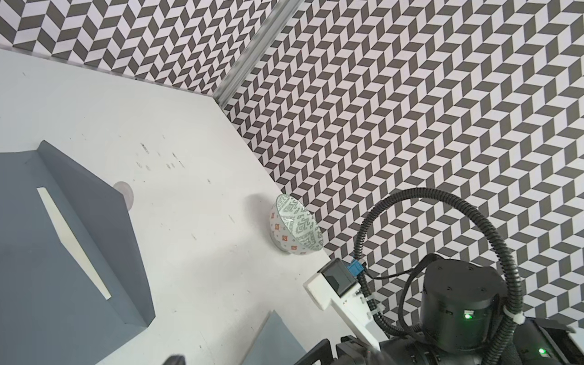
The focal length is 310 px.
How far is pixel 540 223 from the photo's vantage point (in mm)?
606

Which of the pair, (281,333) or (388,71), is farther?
(388,71)

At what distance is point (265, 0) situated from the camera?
26.76 inches

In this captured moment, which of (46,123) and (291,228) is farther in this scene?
(291,228)

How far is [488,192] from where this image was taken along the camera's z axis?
626mm

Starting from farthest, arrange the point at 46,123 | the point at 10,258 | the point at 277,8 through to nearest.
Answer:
the point at 277,8
the point at 46,123
the point at 10,258

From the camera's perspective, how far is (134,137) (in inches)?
18.14

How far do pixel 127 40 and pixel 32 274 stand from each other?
0.409 m

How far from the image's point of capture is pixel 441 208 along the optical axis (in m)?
0.669

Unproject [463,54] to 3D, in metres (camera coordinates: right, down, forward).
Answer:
(0.319, -0.226, 0.617)

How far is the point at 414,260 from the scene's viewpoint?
0.702m

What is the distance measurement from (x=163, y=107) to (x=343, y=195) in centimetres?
43.4

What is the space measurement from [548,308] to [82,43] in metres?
0.920

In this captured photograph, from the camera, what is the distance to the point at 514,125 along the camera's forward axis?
0.602 metres

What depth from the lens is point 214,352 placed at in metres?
0.335

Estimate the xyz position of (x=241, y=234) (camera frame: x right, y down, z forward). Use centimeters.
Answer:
(-8.6, 8.4, 51.2)

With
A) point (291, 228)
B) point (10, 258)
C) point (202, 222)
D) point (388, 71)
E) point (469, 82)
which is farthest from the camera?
point (388, 71)

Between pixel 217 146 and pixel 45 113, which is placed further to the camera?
pixel 217 146

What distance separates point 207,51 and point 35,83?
359 mm

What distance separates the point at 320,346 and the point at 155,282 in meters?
0.196

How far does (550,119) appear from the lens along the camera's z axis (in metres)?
0.584

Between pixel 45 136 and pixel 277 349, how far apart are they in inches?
15.26

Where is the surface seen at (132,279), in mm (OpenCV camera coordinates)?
(-164, 94, 298)
